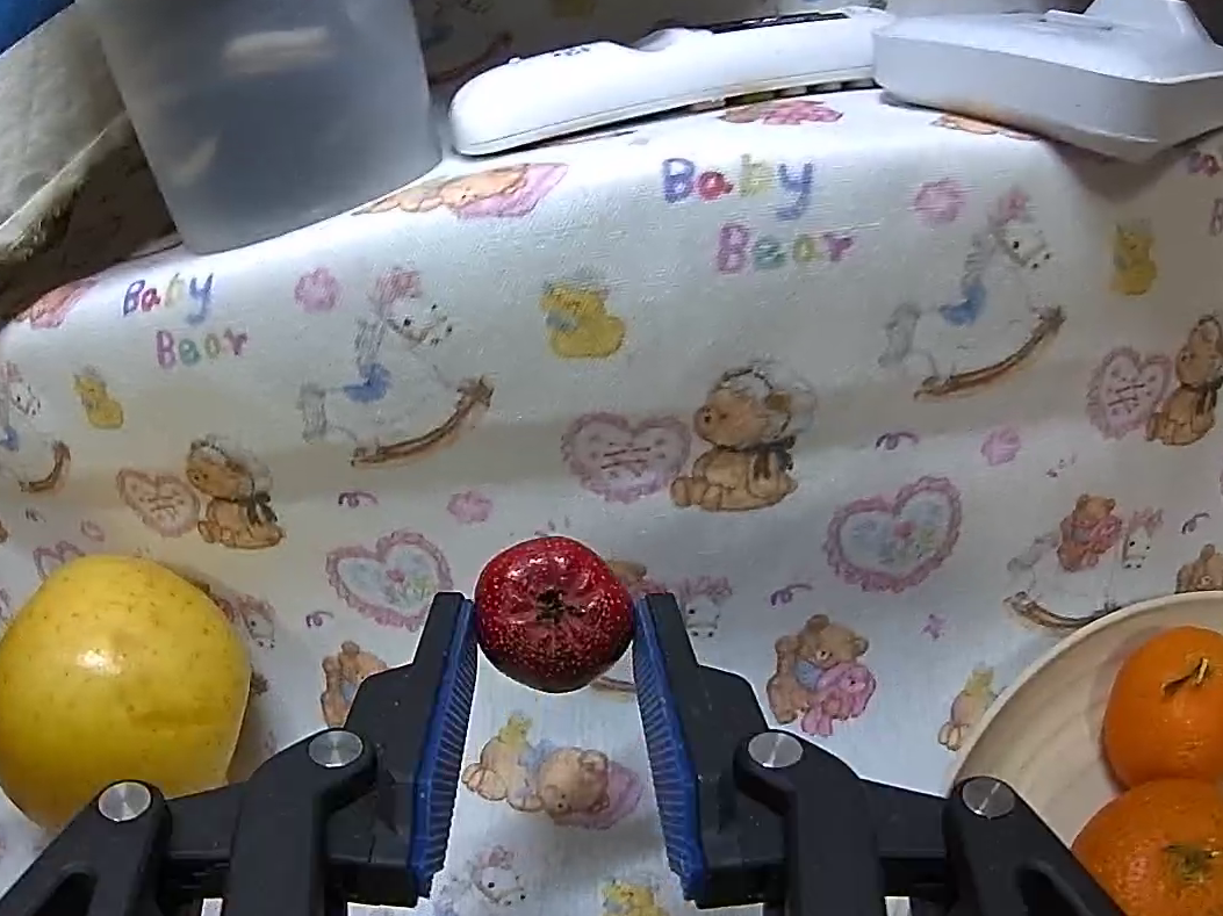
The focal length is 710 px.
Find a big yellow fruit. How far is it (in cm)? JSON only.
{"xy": [119, 675], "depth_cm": 14.2}
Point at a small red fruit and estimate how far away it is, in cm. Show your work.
Location: (551, 601)
Edges: (502, 550), (597, 676)
Size in the image = sqrt((597 - 502)**2 + (676 - 550)**2) = 158 px
Real size ~ 2.7 cm
Distance = focal length * real size / size in the image = 710 * 2.7 / 158 = 12.1 cm
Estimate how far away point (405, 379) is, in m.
0.155
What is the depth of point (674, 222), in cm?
13.4
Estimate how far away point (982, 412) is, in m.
0.146
